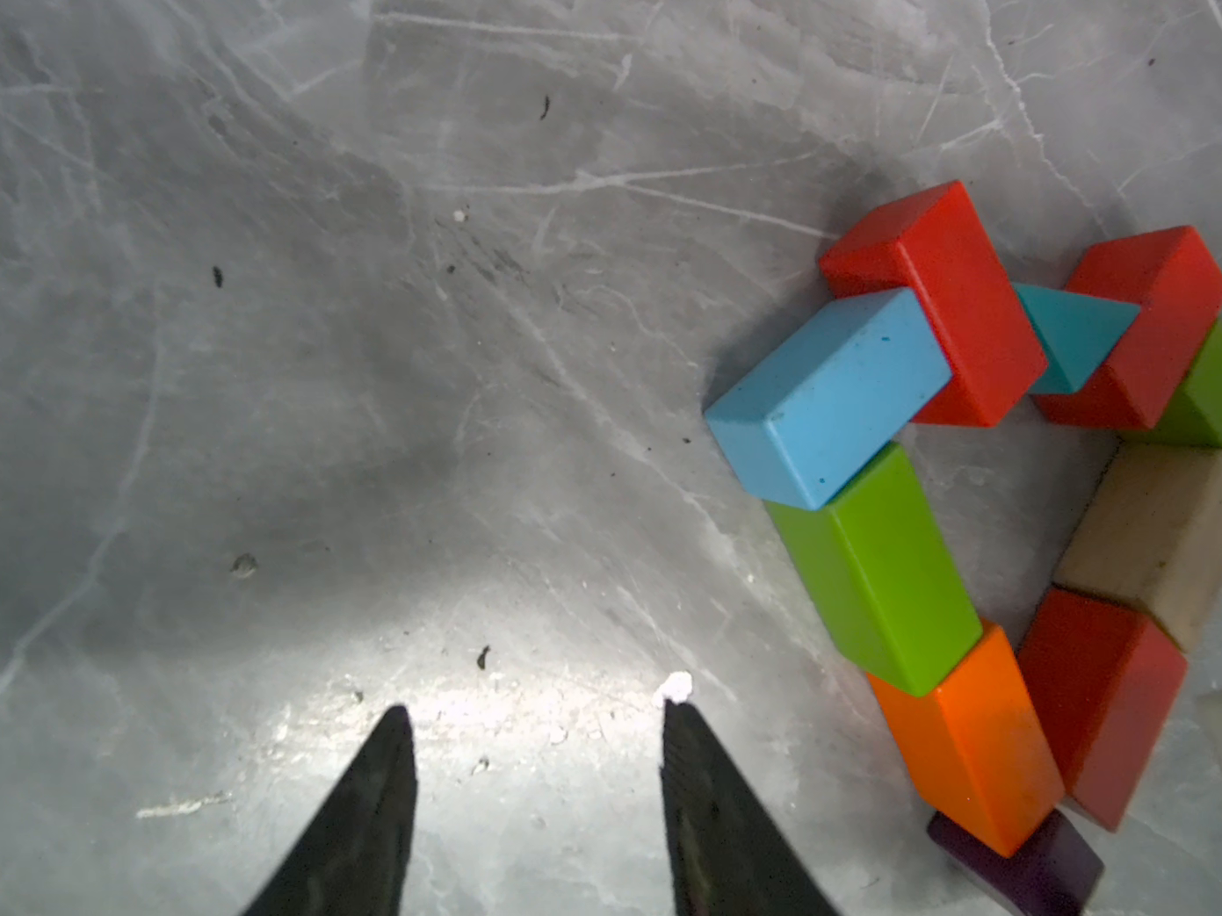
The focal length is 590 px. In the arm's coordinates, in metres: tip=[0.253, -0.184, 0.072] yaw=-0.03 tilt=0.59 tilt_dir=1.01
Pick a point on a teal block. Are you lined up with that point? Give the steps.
Teal block: at (1079, 325)
Going straight down, the gripper lands at: (484, 615)
Offset right in the image ≈ 0.174 m
Offset up in the image ≈ 0.073 m
Image right, in the arm's axes = (cos(yaw), sin(yaw)) = (cos(-0.03), sin(-0.03)) = (1.000, -0.030)
Image up, in the arm's axes = (-sin(yaw), cos(yaw)) = (0.030, 1.000)
Move = offset right × image right + offset up × image up = 0.174 × (1.000, -0.030) + 0.073 × (0.030, 1.000) = (0.176, 0.068) m
Target = tip + move = (0.253, -0.184) + (0.176, 0.068) = (0.429, -0.116) m
Distance to move = √(0.176² + 0.068²) = 0.189 m
Lined up (within 0.02 m)? 0.189 ≥ 0.02, so no
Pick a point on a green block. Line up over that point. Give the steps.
Green block: at (868, 548)
Going straight down, the gripper lands at: (484, 615)
Offset right in the image ≈ 0.098 m
Offset up in the image ≈ 0.015 m
Image right, in the arm's axes = (cos(yaw), sin(yaw)) = (cos(-0.03), sin(-0.03)) = (1.000, -0.030)
Image up, in the arm's axes = (-sin(yaw), cos(yaw)) = (0.030, 1.000)
Move = offset right × image right + offset up × image up = 0.098 × (1.000, -0.030) + 0.015 × (0.030, 1.000) = (0.098, 0.012) m
Target = tip + move = (0.253, -0.184) + (0.098, 0.012) = (0.351, -0.172) m
Distance to move = √(0.098² + 0.012²) = 0.099 m
Lined up before the move (within 0.02 m)? 0.099 ≥ 0.02, so no
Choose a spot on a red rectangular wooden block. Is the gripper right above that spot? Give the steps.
Red rectangular wooden block: at (1102, 666)
Going straight down, the gripper lands at: (484, 615)
Offset right in the image ≈ 0.200 m
Offset up in the image ≈ -0.029 m
Image right, in the arm's axes = (cos(yaw), sin(yaw)) = (cos(-0.03), sin(-0.03)) = (1.000, -0.030)
Image up, in the arm's axes = (-sin(yaw), cos(yaw)) = (0.030, 1.000)
Move = offset right × image right + offset up × image up = 0.200 × (1.000, -0.030) + (-0.029) × (0.030, 1.000) = (0.199, -0.035) m
Target = tip + move = (0.253, -0.184) + (0.199, -0.035) = (0.452, -0.219) m
Distance to move = √(0.199² + (-0.035)²) = 0.202 m
Lined up (within 0.02 m)? 0.202 ≥ 0.02, so no
